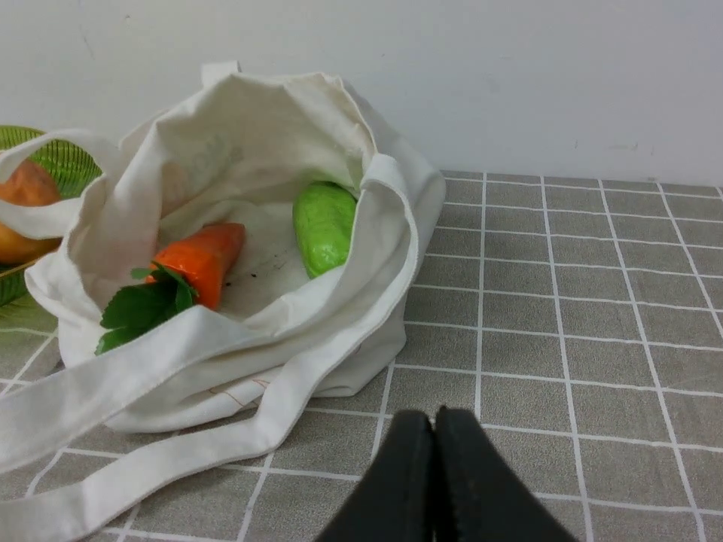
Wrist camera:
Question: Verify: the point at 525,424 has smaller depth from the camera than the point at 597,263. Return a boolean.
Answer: True

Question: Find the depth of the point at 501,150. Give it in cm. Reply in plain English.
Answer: The picture puts the point at 501,150 at a depth of 56 cm.

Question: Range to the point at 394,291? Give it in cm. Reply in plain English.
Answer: In this image, the depth of the point at 394,291 is roughly 31 cm.

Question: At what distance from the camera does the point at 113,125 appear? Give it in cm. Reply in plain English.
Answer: The camera's distance to the point at 113,125 comes out to 59 cm.

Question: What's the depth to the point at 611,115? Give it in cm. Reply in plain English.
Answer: The z-distance from the camera to the point at 611,115 is 53 cm.

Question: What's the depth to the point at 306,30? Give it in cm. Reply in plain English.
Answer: The estimated depth of the point at 306,30 from the camera is 52 cm.

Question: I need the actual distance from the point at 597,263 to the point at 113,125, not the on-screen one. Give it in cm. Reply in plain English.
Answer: The point at 597,263 and the point at 113,125 are 41 cm apart.

